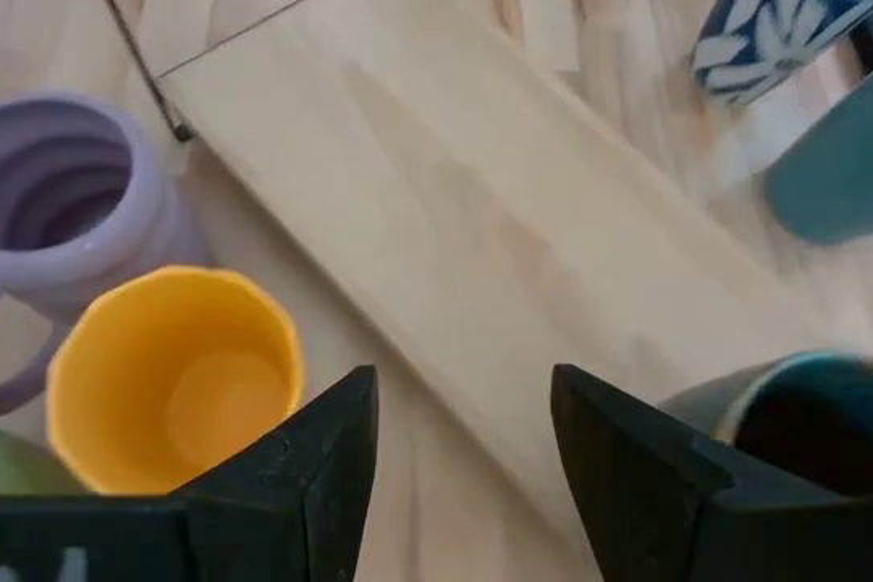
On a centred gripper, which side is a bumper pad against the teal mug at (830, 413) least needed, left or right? left
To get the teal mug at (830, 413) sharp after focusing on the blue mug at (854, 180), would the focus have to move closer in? yes
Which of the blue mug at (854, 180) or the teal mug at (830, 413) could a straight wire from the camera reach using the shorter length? the teal mug
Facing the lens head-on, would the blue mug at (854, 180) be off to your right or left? left
